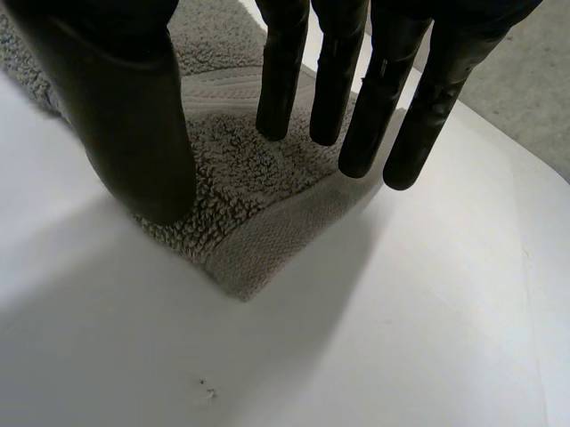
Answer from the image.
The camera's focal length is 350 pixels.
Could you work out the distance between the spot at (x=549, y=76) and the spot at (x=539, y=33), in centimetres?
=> The distance is about 6.6 centimetres.
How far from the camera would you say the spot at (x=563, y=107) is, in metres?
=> Estimated at 0.540 metres.
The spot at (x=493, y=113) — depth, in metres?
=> It's about 0.585 metres away.
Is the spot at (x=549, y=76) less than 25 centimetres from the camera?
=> No
